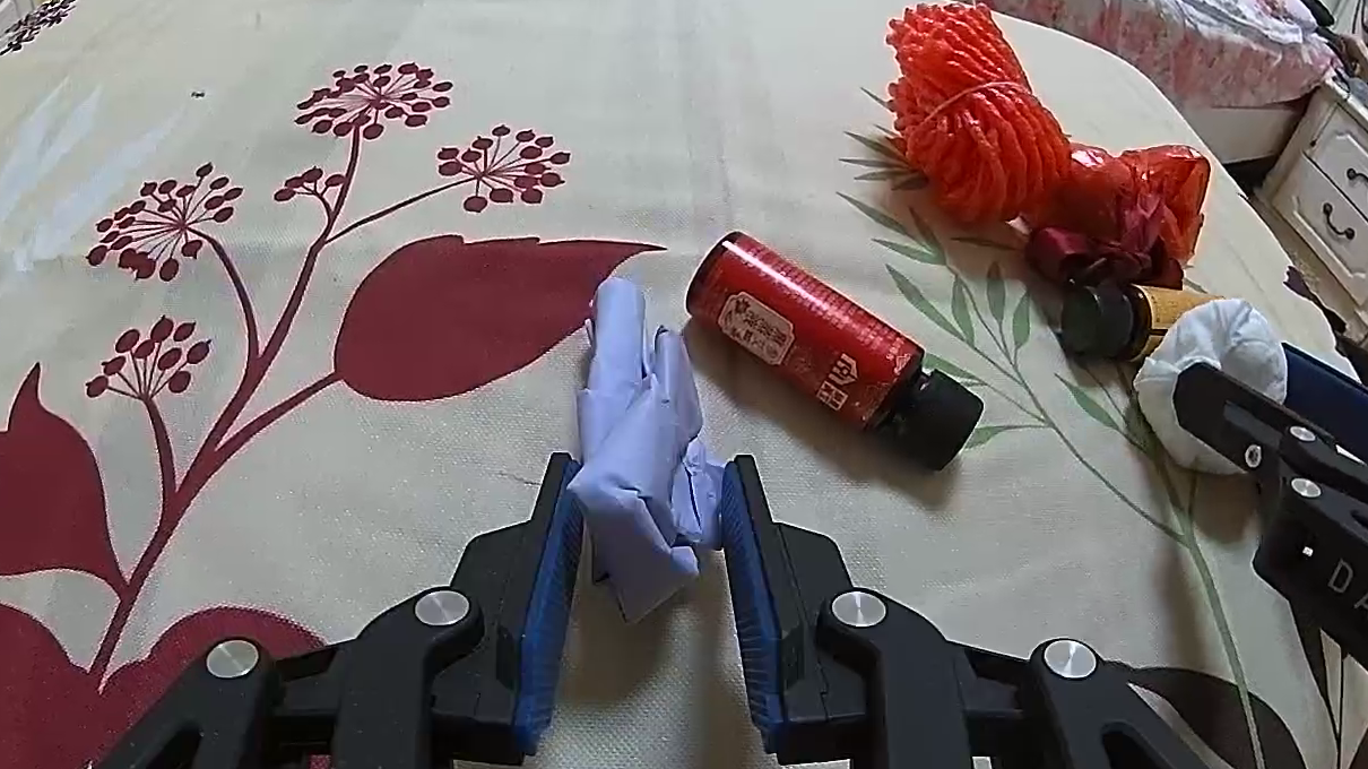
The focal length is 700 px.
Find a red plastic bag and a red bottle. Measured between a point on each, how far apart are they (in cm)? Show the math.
Red plastic bag: at (1126, 216), depth ≈ 19.2 cm
Red bottle: at (824, 344), depth ≈ 14.6 cm
Gap across the image ≈ 12.5 cm
Depth gap = 19.2 − 14.6 = 4.6 cm
Straight-line distance = √(gap across the image² + depth gap²) = √(12.5² + 4.6²) = 13.3 cm
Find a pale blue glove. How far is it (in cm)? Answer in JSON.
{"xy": [649, 482], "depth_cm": 9.8}
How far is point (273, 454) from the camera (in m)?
0.132
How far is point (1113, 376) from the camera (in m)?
0.177
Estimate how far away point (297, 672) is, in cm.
6.7
